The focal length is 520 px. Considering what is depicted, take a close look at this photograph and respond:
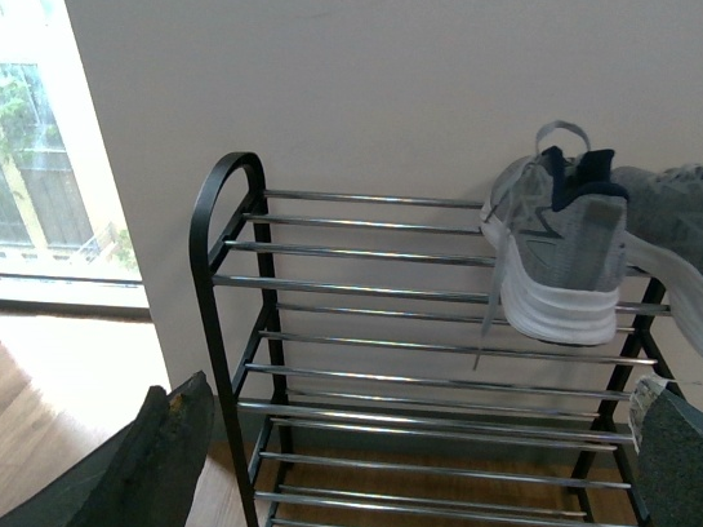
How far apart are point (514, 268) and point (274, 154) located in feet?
0.985

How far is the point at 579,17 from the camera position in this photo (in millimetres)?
460

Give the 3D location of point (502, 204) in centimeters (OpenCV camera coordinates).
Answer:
(12.5, -4.8, 42.4)

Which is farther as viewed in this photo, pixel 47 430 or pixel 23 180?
pixel 23 180

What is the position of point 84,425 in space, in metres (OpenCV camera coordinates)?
(-0.494, 0.300, 0.954)

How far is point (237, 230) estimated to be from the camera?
45.8 cm

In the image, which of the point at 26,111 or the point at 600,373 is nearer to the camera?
the point at 600,373

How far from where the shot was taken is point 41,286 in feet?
4.554

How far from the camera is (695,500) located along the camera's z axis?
0.252 ft

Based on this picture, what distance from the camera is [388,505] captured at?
0.763 meters

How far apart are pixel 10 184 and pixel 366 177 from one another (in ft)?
4.137

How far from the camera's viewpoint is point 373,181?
0.562 meters

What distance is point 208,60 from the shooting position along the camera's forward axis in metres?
0.512

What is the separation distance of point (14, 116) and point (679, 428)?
1.549 metres

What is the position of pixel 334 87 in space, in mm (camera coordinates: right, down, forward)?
(-16, -174, 516)

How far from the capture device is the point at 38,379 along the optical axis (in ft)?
3.532

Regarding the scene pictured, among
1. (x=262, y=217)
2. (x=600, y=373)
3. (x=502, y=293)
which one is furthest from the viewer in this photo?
(x=600, y=373)

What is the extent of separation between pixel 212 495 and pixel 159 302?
336 millimetres

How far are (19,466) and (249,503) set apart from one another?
51.3cm

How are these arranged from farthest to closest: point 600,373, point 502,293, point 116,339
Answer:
point 116,339
point 600,373
point 502,293

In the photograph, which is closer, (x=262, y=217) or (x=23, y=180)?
(x=262, y=217)

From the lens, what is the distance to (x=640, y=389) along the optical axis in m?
0.093

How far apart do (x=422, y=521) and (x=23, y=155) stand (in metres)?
1.308
